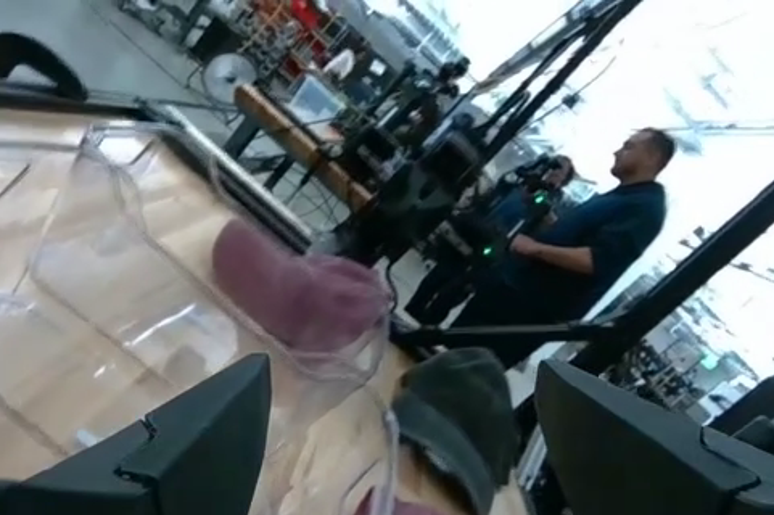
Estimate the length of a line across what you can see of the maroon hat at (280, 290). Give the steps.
Physical size ≈ 20.0 cm
Endpoints: (213, 265), (380, 328)
Size in the image = √((380 - 213)² + (328 - 265)²) = 178 px
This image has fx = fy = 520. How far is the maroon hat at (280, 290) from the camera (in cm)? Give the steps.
Depth = focal length × physical size / size in the image = 520 × 20.0 / 178 = 58.4 cm
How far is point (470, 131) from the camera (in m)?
0.601
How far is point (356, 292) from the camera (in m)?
0.561
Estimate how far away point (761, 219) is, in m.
0.710
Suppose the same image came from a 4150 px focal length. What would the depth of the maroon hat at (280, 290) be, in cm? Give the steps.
Depth = focal length × physical size / size in the image = 4150 × 20.0 / 178 = 466.3 cm
